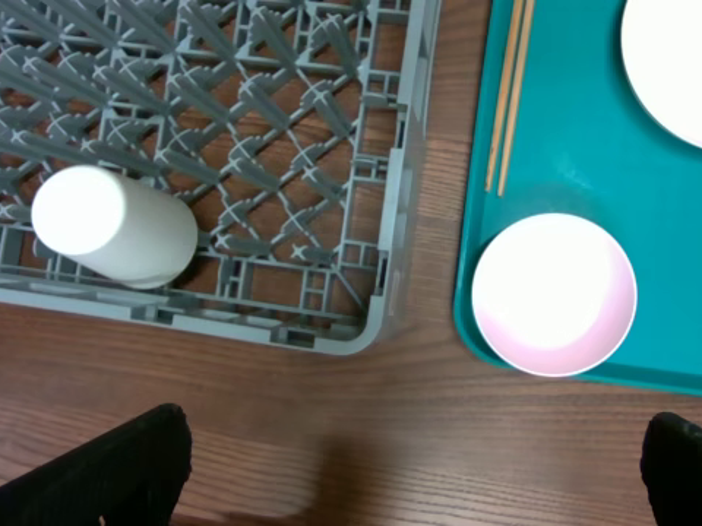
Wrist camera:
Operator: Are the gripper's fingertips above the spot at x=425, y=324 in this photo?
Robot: No.
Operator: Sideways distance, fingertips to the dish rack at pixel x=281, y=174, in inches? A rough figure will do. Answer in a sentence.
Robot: The off-center distance of the dish rack at pixel x=281, y=174 from the gripper centerline is 5 in left.
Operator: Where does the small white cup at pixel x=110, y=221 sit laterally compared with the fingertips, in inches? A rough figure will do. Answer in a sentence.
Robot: Lining my fingers up with the small white cup at pixel x=110, y=221 takes a sideways move of 7 in left.
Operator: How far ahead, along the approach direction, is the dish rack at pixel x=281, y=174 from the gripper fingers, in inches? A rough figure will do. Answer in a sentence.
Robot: Measured along the approach axis, the fingertips are short of the dish rack at pixel x=281, y=174 by 13 in.
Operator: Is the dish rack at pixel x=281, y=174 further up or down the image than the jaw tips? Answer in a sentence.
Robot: The dish rack at pixel x=281, y=174 is further up in the image.
